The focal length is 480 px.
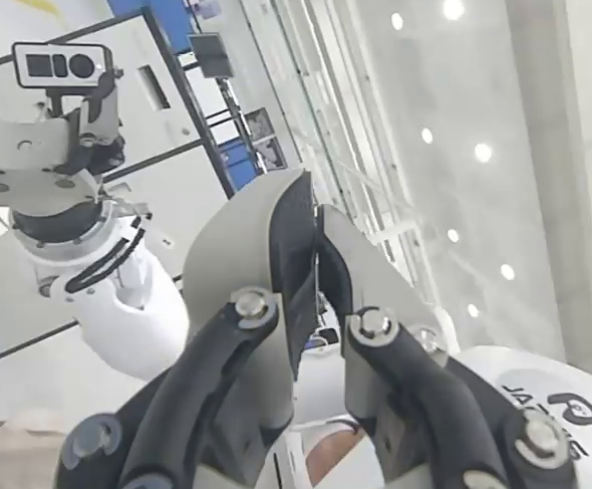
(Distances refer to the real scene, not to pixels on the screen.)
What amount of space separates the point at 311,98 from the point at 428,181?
162.6cm

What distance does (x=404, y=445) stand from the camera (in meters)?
0.083

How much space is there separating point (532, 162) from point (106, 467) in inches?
160.20

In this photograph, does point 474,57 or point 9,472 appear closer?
point 9,472

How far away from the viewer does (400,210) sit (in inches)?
210.18

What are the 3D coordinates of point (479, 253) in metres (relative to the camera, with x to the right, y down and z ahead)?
(1.961, 0.090, 4.777)

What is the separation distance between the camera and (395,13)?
4.051 meters

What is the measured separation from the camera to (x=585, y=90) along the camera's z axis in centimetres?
289.5

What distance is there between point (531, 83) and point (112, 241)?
144.14 inches

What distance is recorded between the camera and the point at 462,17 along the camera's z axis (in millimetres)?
3442

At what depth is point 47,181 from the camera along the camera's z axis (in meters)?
0.311

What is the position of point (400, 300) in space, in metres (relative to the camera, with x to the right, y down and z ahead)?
(0.023, 0.012, 0.099)

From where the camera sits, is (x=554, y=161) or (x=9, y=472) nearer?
(x=9, y=472)

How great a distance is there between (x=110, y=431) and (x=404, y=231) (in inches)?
217.08

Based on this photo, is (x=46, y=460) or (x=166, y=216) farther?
(x=166, y=216)

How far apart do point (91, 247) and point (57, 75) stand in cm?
14.4

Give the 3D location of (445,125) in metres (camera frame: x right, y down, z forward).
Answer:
(1.439, -1.148, 4.208)

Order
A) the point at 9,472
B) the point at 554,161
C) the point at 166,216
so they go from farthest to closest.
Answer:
the point at 554,161, the point at 166,216, the point at 9,472

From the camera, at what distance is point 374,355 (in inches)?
3.30

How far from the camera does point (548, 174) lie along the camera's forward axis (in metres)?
3.546

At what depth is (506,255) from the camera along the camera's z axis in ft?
14.354

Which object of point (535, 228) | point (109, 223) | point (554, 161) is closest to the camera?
point (109, 223)
